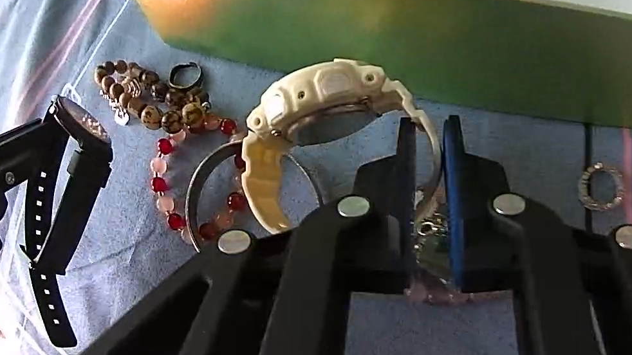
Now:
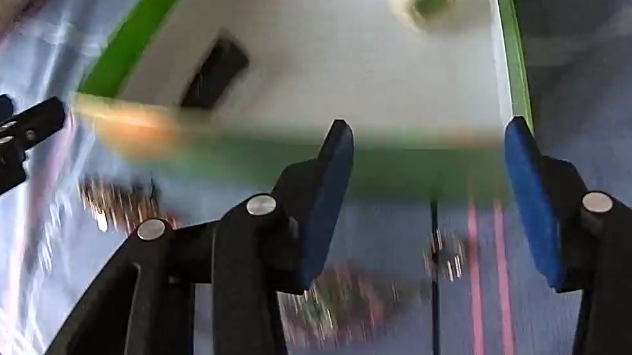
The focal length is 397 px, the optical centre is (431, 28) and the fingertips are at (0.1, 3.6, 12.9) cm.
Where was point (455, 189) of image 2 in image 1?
[609, 115]
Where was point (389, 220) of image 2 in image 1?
[534, 134]
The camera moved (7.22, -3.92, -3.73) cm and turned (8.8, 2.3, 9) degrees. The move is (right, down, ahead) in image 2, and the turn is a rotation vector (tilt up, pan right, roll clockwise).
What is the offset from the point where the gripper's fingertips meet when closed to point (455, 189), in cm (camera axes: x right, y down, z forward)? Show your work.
Match in image 1: (609, 115)
Lens distortion: too large to triangulate
Depth: about 19.0 cm
Right of the camera: about 1.2 cm
Down from the camera: about 8.2 cm
Offset = (right, down, depth) - fingertips = (1.2, 8.2, 19.0) - (0.1, 3.6, 12.9) = (1.1, 4.6, 6.1) cm
Is that point where the fingertips would close? no
